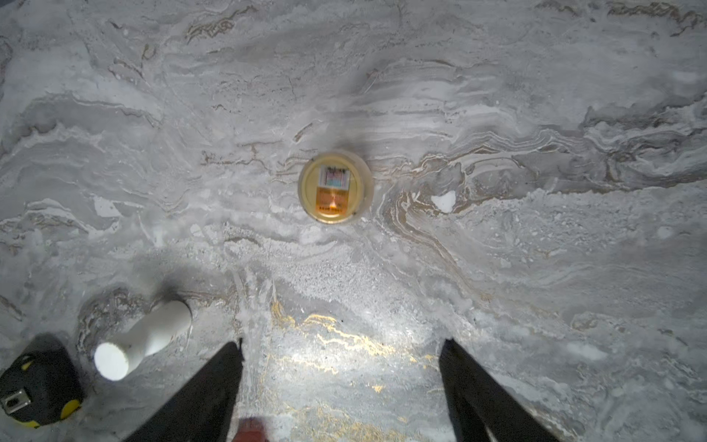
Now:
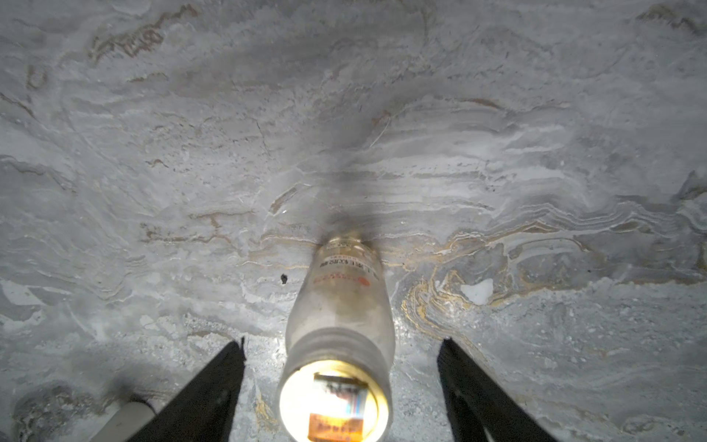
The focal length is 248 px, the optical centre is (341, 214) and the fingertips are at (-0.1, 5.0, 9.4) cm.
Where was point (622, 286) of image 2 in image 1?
[553, 195]
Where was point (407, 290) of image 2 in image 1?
[391, 200]
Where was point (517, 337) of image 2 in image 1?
[477, 240]
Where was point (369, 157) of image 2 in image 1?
[363, 100]
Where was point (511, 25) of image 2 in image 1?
[455, 13]
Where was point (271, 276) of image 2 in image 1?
[291, 191]
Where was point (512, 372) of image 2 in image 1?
[475, 272]
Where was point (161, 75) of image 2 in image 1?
[229, 49]
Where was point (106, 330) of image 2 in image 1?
[163, 238]
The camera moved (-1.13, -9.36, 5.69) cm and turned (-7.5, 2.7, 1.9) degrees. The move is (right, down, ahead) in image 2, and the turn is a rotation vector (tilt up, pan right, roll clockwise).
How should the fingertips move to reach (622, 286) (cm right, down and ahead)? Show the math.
In image 1: (553, 195)
Lens distortion: small
Corrected for the turn = (553, 195) rotated by (7.5, -2.7, -1.9) degrees = (536, 156)
Shift in y = 156 - 286 = -130 px
Pixels from centre = 156 - 214 = -58 px
Depth = (focal length * move down - pixels from centre * move ahead) / shift = (248 * (-9.36) - (-58) * 5.69) / (-130) = (-2321.28 - (-330.02)) / (-130) = -1991.26 / (-130) = 15.3 cm
Right of the camera: about 17.4 cm
Down from the camera: about 4.1 cm
Offset = (right, down, depth) - fingertips = (17.4, 4.1, 15.3) - (-0.1, 5.0, 9.4) = (17.5, -0.9, 5.9) cm
Would closing now pinch that exact spot? no
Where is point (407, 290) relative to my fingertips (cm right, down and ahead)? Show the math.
In image 1: (391, 200)
Lens distortion: small
Corrected for the turn = (391, 200) rotated by (7.5, -2.7, -1.9) degrees = (379, 166)
Shift in y = 166 - 290 = -124 px
Pixels from centre = 166 - 214 = -48 px
Depth = (focal length * move down - pixels from centre * move ahead) / shift = (248 * (-9.36) - (-48) * 5.69) / (-124) = (-2321.28 - (-273.12)) / (-124) = -2048.16 / (-124) = 16.5 cm
Right of the camera: about 4.4 cm
Down from the camera: about 4.7 cm
Offset = (right, down, depth) - fingertips = (4.4, 4.7, 16.5) - (-0.1, 5.0, 9.4) = (4.5, -0.3, 7.1) cm
Would closing now pinch that exact spot? no
